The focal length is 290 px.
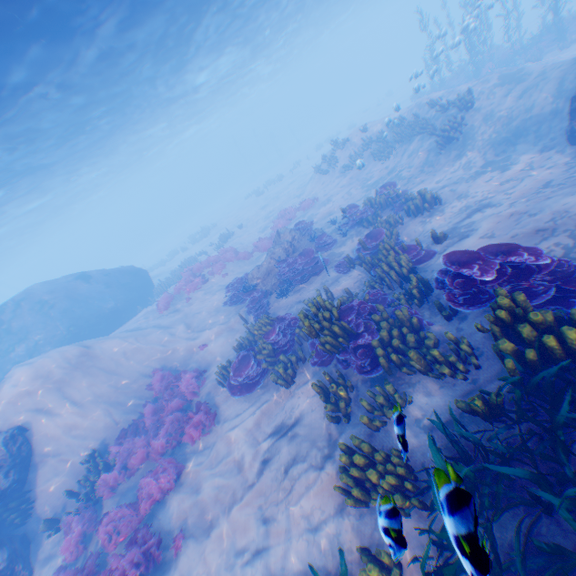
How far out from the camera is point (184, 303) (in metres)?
17.3

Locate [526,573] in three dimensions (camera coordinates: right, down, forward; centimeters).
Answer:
(276, 331, 337)

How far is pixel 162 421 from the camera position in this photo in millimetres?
10139

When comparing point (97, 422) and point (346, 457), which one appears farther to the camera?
point (97, 422)

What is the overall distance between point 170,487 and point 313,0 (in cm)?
3838

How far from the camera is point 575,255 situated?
211 inches

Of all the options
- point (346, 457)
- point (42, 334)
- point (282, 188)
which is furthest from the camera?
point (282, 188)

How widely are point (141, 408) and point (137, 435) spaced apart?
122 centimetres

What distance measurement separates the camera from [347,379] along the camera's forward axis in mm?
7289

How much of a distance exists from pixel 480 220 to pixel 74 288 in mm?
24168

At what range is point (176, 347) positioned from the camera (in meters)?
13.8

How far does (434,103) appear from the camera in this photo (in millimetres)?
16548

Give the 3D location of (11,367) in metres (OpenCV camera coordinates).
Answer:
(-17.61, 5.05, 18.53)

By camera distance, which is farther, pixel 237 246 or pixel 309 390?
pixel 237 246

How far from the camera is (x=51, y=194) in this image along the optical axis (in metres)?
30.3

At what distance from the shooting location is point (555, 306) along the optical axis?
16.0 feet

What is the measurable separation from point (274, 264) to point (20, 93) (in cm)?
1336

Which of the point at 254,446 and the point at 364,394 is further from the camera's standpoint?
the point at 254,446

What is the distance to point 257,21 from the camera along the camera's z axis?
2316 centimetres

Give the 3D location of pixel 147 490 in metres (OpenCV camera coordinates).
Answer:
(-3.88, 5.63, 8.07)

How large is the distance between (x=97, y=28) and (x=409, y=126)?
16.3 m

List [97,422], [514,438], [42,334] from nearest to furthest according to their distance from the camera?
[514,438] → [97,422] → [42,334]

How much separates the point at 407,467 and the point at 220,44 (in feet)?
95.0
